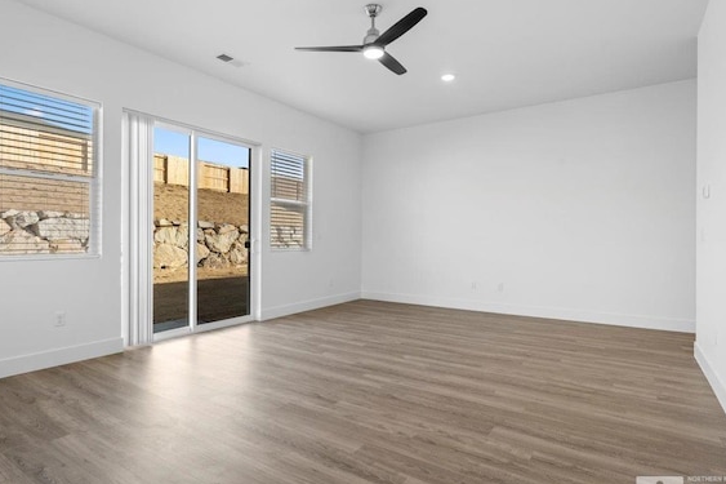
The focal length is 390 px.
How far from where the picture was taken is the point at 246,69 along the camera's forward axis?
454cm

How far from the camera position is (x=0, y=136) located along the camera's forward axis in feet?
10.4

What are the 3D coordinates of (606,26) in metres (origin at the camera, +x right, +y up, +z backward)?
(2.22, 1.97, -3.61)

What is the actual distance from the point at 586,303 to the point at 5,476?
19.9 feet

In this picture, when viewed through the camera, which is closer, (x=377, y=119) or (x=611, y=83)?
(x=611, y=83)

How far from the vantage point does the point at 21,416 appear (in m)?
2.48

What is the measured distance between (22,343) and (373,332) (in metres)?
3.38

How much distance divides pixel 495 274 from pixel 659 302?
205cm

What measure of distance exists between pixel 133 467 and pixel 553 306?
544 centimetres

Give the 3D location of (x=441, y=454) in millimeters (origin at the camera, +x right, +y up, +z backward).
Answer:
(411, -1115, -2082)

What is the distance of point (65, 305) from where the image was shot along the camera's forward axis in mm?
3526

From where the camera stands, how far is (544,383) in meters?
3.14

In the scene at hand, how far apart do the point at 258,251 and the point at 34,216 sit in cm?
253

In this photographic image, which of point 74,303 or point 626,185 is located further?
point 626,185

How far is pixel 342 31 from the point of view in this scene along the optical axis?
3700 mm

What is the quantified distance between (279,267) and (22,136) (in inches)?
127

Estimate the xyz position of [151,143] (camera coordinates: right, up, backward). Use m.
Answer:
(-2.31, 1.07, -4.24)

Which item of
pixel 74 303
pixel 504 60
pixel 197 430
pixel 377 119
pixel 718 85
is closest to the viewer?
pixel 197 430

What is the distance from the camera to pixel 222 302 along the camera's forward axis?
662 centimetres

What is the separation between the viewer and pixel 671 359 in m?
3.78

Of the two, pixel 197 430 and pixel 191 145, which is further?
pixel 191 145

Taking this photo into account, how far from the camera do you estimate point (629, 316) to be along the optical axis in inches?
207

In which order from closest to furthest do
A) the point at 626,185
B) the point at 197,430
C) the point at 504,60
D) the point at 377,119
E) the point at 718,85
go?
the point at 197,430, the point at 718,85, the point at 504,60, the point at 626,185, the point at 377,119
